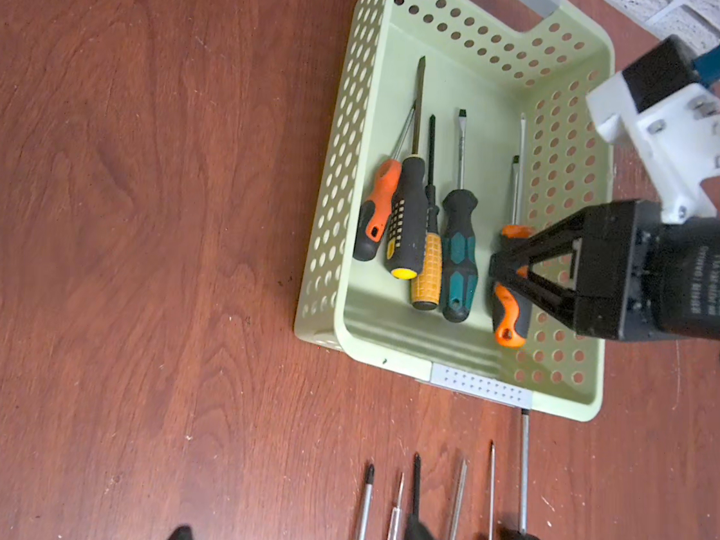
(1) If only the left half of the picture were kept, would the part of the light green bin at pixel (498, 71) be cropped out?
Solution: yes
(2) Would the light green bin at pixel (498, 71) have to move leftward in the picture to reach its centre?
Solution: yes
